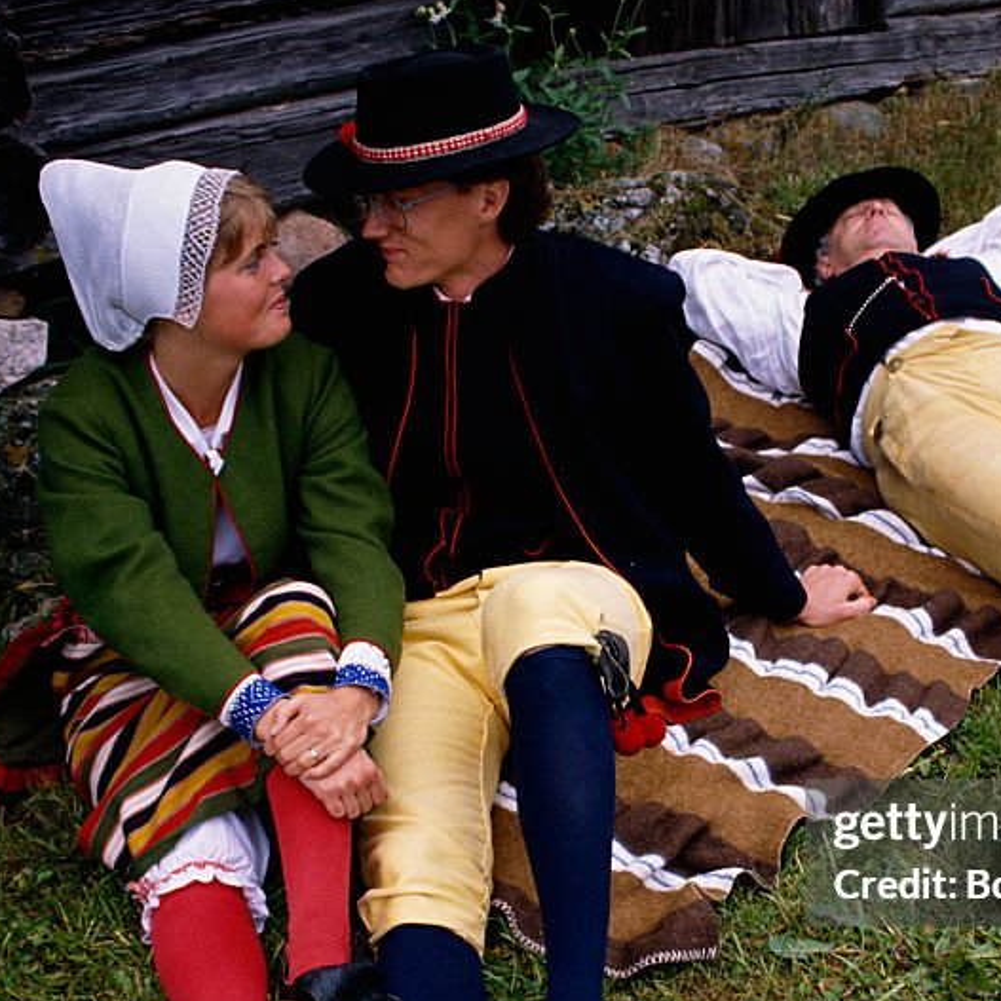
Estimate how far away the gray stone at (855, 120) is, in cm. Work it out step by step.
Edge pixels: (827, 108), (884, 125)
Actual size ≈ 25.7 cm
Size in pixels = √((884 - 827)² + (125 - 108)²) = 59 px
Focal length ≈ 1610 px
Depth = focal length · actual size / size in pixels = 1610 · 25.7 / 59 = 701.3 cm
